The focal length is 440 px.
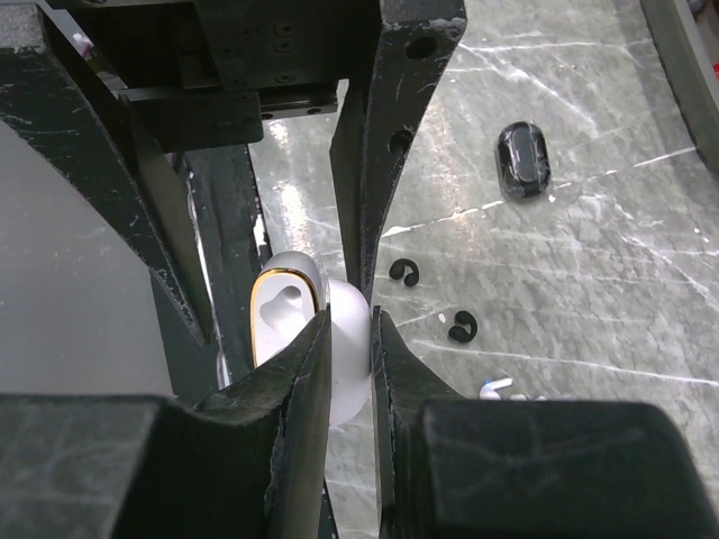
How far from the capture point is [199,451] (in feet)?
0.136

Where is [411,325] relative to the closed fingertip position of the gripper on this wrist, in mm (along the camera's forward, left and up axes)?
(237, -44, -32)

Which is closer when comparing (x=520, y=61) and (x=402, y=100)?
(x=402, y=100)

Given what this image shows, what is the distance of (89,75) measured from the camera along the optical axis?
0.102 meters

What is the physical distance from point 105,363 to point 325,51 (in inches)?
15.71

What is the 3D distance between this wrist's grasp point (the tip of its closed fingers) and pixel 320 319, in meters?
0.018

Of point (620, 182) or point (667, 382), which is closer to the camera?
point (667, 382)

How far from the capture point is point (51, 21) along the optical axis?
3.56 inches

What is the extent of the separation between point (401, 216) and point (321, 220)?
0.241ft

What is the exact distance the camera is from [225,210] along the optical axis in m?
0.417

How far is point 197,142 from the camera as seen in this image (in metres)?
0.172

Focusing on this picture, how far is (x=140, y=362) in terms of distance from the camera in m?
0.407

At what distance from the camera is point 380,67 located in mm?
109

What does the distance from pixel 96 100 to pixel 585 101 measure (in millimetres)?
407

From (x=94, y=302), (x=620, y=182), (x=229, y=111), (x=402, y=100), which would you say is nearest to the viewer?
(x=402, y=100)

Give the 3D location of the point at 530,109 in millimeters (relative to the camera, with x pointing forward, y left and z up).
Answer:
(400, -148, 144)

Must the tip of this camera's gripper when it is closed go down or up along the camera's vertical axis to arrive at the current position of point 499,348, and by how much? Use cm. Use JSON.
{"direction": "down", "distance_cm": 5.1}

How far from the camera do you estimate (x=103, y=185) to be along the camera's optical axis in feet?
0.395

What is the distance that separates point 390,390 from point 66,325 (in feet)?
1.470

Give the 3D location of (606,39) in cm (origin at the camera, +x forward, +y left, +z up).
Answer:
(40.0, -21.8, 20.8)

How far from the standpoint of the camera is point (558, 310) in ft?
1.229

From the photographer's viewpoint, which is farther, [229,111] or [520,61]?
[520,61]

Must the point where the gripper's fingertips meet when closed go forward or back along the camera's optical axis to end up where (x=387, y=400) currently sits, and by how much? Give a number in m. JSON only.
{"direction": "back", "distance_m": 0.069}

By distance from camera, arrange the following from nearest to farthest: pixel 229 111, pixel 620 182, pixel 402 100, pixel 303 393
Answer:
pixel 303 393, pixel 402 100, pixel 229 111, pixel 620 182

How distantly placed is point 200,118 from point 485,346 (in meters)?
0.300

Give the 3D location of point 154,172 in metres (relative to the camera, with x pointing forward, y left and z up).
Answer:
(0.136, 0.066, 0.029)

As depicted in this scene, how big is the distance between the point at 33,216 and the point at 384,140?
1.508 feet
